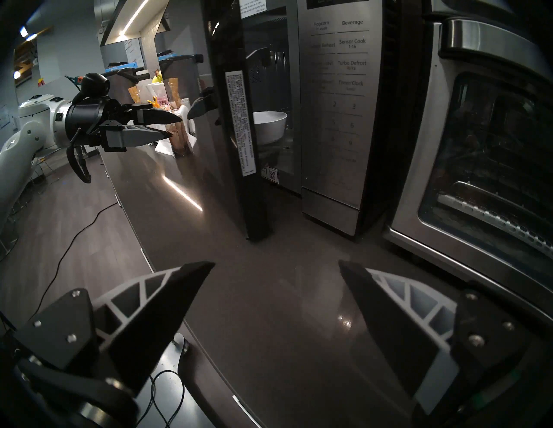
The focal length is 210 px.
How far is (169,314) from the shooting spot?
0.260 ft

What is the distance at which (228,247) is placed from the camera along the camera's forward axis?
11.09 inches

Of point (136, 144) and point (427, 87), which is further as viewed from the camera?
point (136, 144)

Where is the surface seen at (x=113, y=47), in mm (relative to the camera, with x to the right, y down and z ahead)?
(-2257, -2292, 2329)

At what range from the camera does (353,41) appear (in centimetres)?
15.4

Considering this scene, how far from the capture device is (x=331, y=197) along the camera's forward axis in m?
0.253

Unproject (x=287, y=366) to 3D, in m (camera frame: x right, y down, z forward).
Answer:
(0.012, 0.133, 0.163)

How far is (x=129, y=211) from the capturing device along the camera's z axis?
376 mm

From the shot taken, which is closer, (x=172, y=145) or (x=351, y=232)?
(x=351, y=232)

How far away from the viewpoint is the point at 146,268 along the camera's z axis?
4.582 ft

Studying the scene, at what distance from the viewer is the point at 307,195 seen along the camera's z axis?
0.932ft

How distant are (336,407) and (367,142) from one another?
225 millimetres

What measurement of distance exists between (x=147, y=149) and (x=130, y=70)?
0.767 metres

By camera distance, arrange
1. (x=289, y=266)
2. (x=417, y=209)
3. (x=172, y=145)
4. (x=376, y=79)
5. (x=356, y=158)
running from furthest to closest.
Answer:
(x=172, y=145) > (x=289, y=266) > (x=356, y=158) > (x=417, y=209) > (x=376, y=79)

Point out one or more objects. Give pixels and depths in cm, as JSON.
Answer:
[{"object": "small white bowl", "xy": [269, 125], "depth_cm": 39.0}]

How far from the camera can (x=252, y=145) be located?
0.691 feet

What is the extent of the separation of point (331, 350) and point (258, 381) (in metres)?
0.068

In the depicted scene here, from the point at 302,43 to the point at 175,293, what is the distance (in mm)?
233
